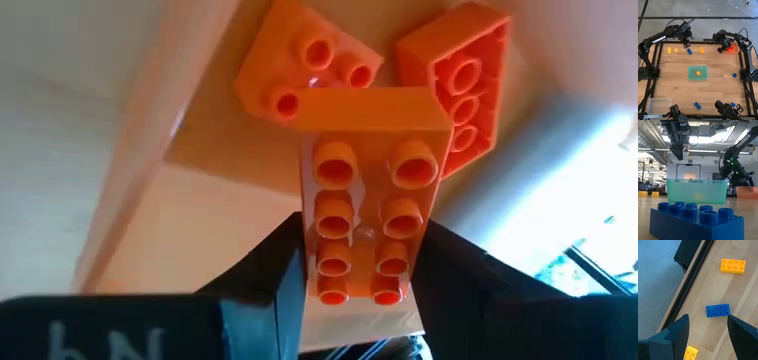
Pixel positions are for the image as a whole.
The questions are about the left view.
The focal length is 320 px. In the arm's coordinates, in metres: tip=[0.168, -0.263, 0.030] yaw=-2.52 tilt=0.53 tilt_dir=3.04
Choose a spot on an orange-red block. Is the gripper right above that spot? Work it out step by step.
Orange-red block: pixel (366, 190)
Going straight down, the gripper lands at: (348, 235)
Error right in the picture: about -0.006 m (measured parallel to the ground, though from here the point appears right of the landing spot)
Error up in the picture: about 0.035 m
Picture right, in the arm's axes = (cos(yaw), sin(yaw)) = (cos(-2.52), sin(-2.52)) = (-0.813, -0.582)
Picture up, in the arm's axes = (-sin(yaw), cos(yaw)) = (0.582, -0.813)
Move = error right * picture right + error up * picture up = -0.006 * (-0.813, -0.582) + 0.035 * (0.582, -0.813) = (0.025, -0.025) m
Goal = tip + move = (0.168, -0.263) + (0.025, -0.025) = (0.193, -0.288) m
Distance to move = sqrt(0.025^2 + (-0.025)^2) = 0.035 m
Lined up (within 0.02 m)? 0.035 >= 0.02, so no
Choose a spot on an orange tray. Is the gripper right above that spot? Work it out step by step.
Orange tray: pixel (190, 190)
Going straight down, the gripper lands at: (348, 235)
Error right in the picture: about -0.046 m
Error up in the picture: about -0.002 m
Picture right, in the arm's axes = (cos(yaw), sin(yaw)) = (cos(-2.52), sin(-2.52)) = (-0.813, -0.582)
Picture up, in the arm's axes = (-sin(yaw), cos(yaw)) = (0.582, -0.813)
Move = error right * picture right + error up * picture up = -0.046 * (-0.813, -0.582) + (-0.002) * (0.582, -0.813) = (0.036, 0.028) m
Goal = tip + move = (0.168, -0.263) + (0.036, 0.028) = (0.204, -0.235) m
Distance to move = sqrt(0.036^2 + 0.028^2) = 0.046 m
Lined up (within 0.02 m)? 0.046 >= 0.02, so no
